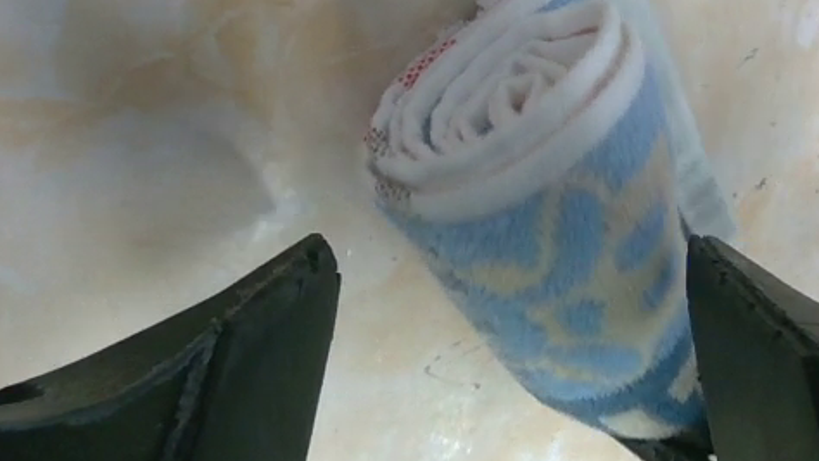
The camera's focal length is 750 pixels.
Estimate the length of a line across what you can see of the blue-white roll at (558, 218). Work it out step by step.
Real span ~ 10.6 cm
Endpoints: (477, 6), (644, 439)
Apparent span = sqrt((644 - 477)**2 + (439 - 6)**2) = 464 px
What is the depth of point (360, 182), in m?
0.170
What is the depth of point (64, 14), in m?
0.124
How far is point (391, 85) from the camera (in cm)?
16.6
